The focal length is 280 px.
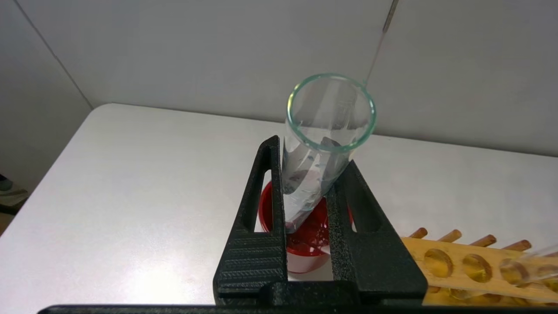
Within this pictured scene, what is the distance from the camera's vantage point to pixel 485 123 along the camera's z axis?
37.5cm

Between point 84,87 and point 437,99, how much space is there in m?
0.502

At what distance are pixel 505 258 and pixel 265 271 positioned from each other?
25.1 centimetres

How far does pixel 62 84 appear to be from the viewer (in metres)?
0.422

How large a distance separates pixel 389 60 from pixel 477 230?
9.00 inches

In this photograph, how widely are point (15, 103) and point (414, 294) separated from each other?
640 mm

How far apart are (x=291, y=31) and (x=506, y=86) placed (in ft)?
0.848

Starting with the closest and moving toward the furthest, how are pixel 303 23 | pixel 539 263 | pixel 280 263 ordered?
pixel 280 263 < pixel 539 263 < pixel 303 23

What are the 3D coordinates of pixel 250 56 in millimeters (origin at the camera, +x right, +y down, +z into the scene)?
(-31, -119, 341)

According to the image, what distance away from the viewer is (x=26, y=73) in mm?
412

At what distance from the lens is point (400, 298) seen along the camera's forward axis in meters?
0.066

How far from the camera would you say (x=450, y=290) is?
0.917ft

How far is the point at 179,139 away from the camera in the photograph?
407 mm

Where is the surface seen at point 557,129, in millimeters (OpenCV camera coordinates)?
(369, -34, 366)

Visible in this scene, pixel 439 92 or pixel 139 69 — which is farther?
pixel 139 69

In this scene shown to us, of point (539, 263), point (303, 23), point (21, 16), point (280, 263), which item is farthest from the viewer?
point (21, 16)

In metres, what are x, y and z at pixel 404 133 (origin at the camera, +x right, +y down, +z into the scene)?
(0.190, -0.032, 0.413)

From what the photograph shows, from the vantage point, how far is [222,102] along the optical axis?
41.3 centimetres

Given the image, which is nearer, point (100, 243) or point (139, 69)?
point (100, 243)

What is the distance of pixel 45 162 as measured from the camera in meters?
0.646

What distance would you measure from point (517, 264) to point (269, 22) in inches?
12.46

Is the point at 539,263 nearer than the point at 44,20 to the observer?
Yes

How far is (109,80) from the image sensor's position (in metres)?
0.404
